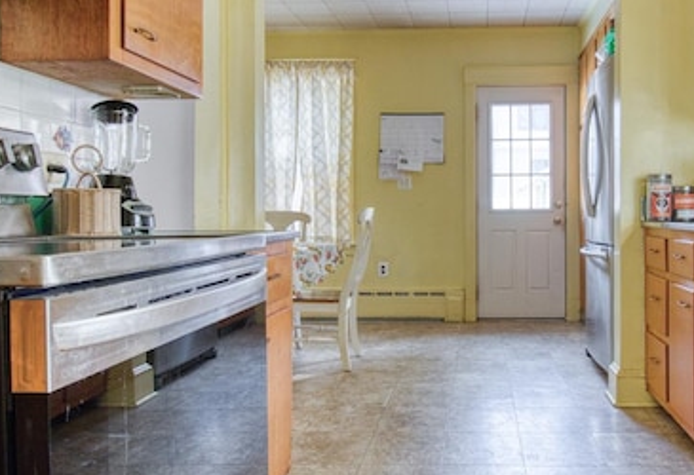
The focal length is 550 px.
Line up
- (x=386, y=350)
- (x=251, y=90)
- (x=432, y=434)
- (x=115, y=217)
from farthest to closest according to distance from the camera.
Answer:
(x=386, y=350) → (x=251, y=90) → (x=432, y=434) → (x=115, y=217)

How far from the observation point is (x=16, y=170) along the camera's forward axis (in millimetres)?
1545

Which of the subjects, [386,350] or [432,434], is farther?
[386,350]

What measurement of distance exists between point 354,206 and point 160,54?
3.00 m

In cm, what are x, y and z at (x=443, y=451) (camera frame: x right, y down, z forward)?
(39, 83, 215)

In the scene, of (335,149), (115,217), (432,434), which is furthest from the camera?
(335,149)

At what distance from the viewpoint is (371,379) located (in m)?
3.12

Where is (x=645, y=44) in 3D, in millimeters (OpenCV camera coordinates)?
(1430, -926, 2360)

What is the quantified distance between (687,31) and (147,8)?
230cm

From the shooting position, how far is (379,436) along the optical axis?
235 cm

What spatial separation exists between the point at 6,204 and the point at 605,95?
8.38 ft

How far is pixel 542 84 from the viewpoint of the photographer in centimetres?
430

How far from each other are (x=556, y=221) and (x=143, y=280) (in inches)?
157

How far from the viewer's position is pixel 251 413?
1378 millimetres

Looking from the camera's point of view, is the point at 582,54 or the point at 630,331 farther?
the point at 582,54

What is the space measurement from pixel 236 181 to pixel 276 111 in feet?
6.98

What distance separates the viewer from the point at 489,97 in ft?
14.5

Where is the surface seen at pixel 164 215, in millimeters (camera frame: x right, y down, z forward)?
(-747, -102, 2496)

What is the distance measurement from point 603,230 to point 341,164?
244 cm

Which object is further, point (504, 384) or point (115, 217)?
point (504, 384)

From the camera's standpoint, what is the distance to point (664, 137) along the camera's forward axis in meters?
2.37

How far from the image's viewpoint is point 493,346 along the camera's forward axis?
12.0 ft

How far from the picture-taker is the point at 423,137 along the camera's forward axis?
4536 mm
